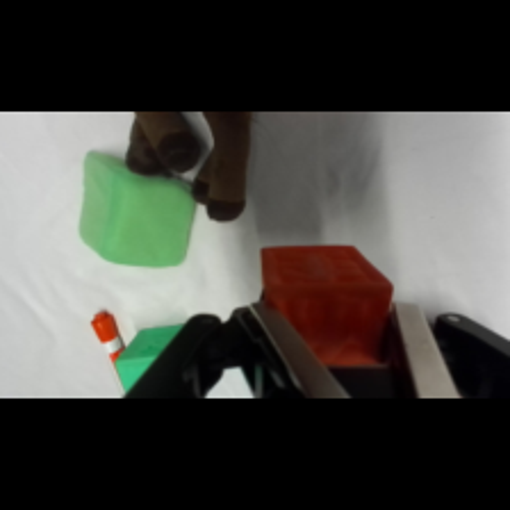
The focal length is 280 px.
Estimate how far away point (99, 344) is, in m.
0.293
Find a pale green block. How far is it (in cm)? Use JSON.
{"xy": [128, 219], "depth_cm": 20.8}
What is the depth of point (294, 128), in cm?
22.4
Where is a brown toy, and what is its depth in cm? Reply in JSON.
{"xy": [162, 142], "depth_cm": 17.7}
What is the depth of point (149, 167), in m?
0.197
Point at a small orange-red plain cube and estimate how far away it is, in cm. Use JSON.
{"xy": [354, 310], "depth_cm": 11.0}
